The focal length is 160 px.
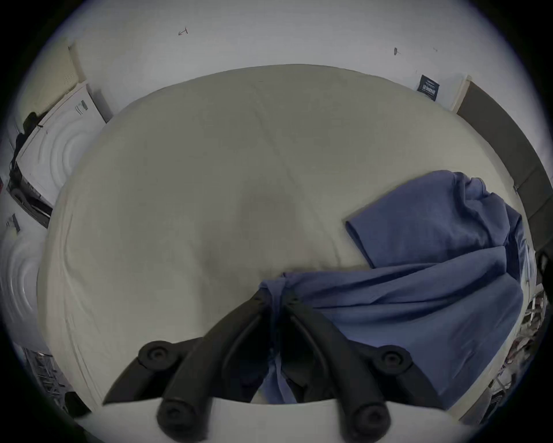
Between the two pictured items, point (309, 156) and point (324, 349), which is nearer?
point (324, 349)

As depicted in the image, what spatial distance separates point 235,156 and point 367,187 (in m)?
0.144

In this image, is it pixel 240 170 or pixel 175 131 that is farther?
pixel 175 131

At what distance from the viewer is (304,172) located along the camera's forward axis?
154mm

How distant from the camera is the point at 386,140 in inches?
7.22

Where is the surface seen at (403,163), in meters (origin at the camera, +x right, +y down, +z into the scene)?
(0.166, -0.077, 0.163)

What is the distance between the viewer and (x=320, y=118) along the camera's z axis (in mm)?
205

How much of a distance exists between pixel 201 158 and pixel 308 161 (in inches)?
4.88

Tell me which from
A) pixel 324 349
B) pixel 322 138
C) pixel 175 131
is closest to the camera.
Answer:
pixel 324 349

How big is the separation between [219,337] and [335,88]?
1.542 feet

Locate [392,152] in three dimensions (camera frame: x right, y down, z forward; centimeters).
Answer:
(15.5, -9.3, 17.1)

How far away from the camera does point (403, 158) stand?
0.167 metres

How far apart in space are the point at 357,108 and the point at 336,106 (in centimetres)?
4.3

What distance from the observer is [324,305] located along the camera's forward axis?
13.7cm

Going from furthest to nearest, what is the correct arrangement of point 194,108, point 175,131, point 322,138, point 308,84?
point 308,84 > point 194,108 > point 175,131 > point 322,138

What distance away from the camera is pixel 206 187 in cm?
15.1

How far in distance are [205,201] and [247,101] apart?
22.5 centimetres

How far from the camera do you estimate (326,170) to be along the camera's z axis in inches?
6.08

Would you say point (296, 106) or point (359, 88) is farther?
point (359, 88)

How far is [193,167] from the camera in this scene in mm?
166

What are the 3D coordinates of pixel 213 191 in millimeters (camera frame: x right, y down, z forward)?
(-61, -29, 148)

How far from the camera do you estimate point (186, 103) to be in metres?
0.285
